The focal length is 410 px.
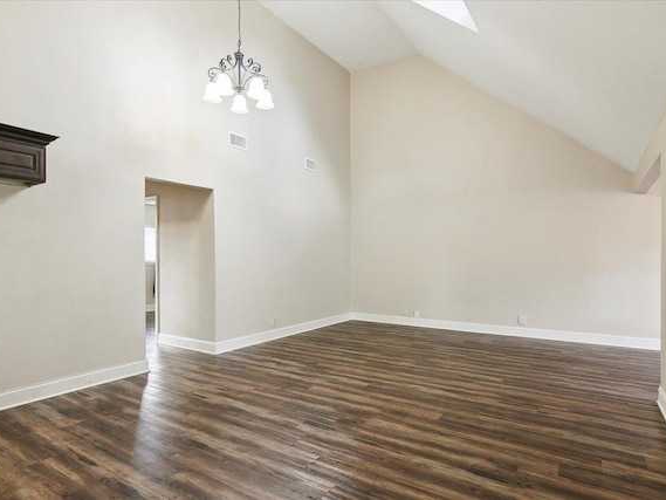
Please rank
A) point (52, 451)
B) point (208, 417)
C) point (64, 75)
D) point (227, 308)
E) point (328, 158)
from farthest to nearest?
point (328, 158), point (227, 308), point (64, 75), point (208, 417), point (52, 451)

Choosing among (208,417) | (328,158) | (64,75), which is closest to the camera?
(208,417)

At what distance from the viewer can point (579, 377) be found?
4.08m

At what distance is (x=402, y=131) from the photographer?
7.18 meters

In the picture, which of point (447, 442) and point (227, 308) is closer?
point (447, 442)

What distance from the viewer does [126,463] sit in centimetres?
247

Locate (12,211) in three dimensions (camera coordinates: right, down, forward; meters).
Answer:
(-2.67, -0.32, 3.43)

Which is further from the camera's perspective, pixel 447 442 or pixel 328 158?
pixel 328 158

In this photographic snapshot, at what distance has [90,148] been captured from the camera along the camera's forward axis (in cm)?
395

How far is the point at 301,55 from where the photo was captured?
6505 mm

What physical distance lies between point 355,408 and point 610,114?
3.49m

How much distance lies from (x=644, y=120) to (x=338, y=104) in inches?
199

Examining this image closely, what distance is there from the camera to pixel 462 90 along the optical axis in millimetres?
6560

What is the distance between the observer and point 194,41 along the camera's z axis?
4.90 meters

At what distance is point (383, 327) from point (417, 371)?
2611 mm

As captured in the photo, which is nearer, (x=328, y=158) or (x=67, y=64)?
(x=67, y=64)

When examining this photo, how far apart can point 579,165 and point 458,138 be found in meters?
1.83

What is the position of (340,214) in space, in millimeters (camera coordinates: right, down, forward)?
(133, -646, 7464)

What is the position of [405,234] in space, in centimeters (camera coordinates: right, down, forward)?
(128, -27, 714)

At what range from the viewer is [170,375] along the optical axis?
169 inches

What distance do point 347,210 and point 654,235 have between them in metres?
4.66

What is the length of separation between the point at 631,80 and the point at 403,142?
4504mm

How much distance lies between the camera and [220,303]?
17.1ft
